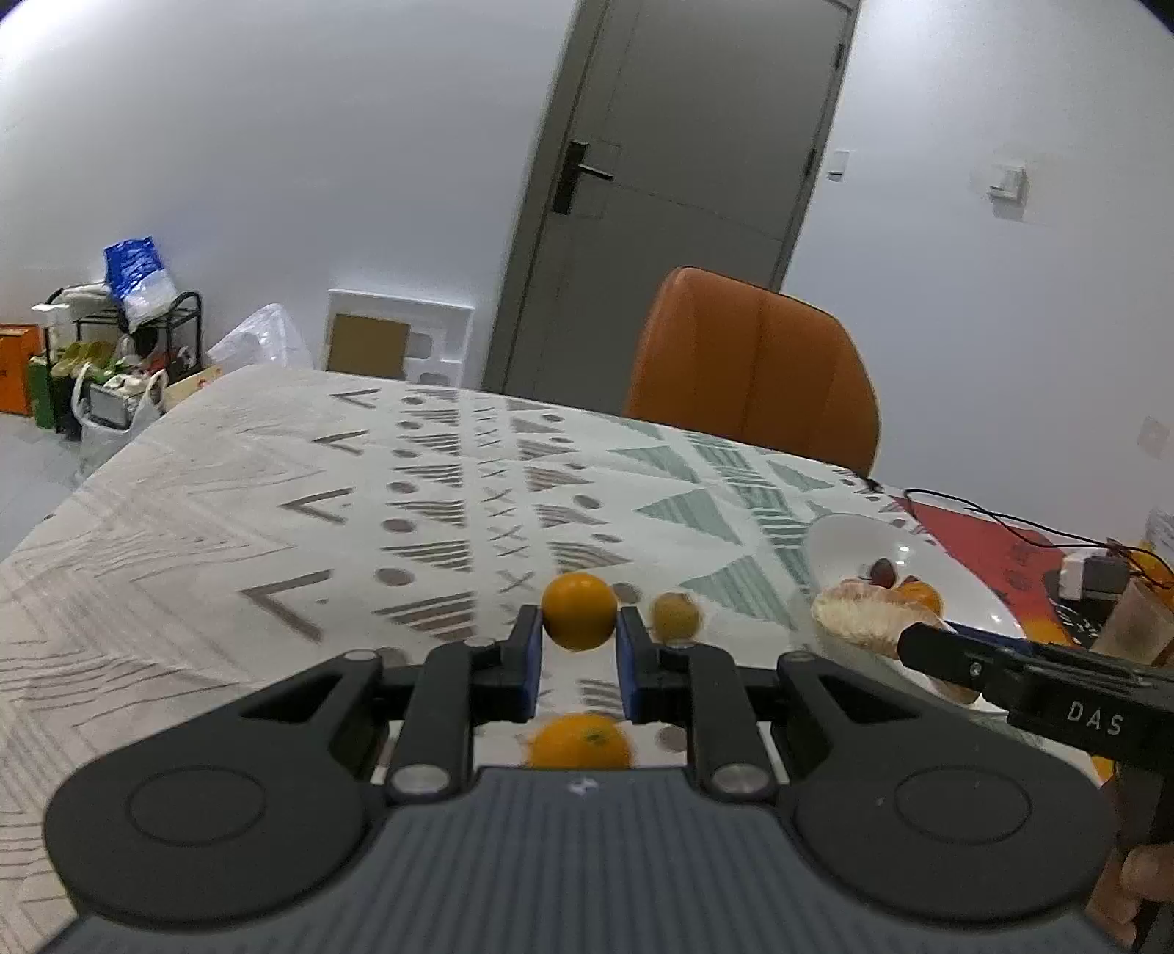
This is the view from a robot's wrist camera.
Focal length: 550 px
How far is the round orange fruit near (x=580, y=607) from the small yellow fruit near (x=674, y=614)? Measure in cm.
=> 13.7 cm.
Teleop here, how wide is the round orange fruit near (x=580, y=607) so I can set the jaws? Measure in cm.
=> 2.0 cm.
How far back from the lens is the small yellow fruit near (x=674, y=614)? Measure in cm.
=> 26.4 cm.
